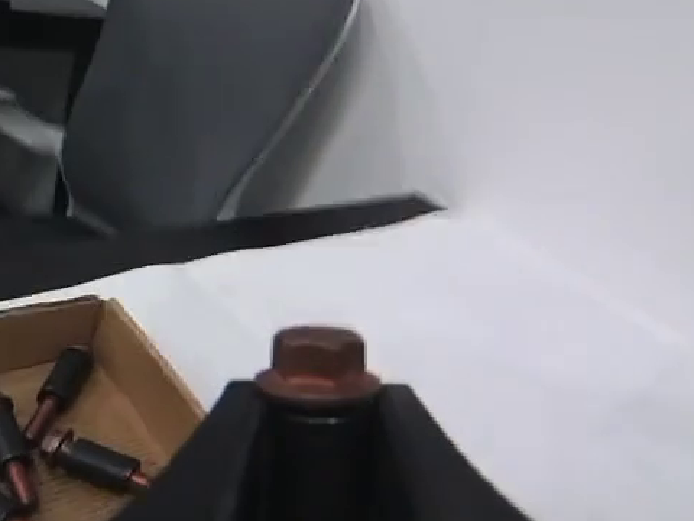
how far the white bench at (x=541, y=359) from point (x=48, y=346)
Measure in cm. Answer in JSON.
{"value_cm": 37.9}

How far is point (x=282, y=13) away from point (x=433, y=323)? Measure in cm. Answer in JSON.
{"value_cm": 47.7}

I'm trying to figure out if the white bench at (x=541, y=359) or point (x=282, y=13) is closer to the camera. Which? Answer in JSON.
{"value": "white bench at (x=541, y=359)"}

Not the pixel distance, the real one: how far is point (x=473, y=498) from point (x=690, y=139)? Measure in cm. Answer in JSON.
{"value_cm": 66.3}

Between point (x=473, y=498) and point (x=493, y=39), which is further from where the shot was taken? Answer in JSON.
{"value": "point (x=493, y=39)"}

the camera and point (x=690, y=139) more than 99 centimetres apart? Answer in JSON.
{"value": false}

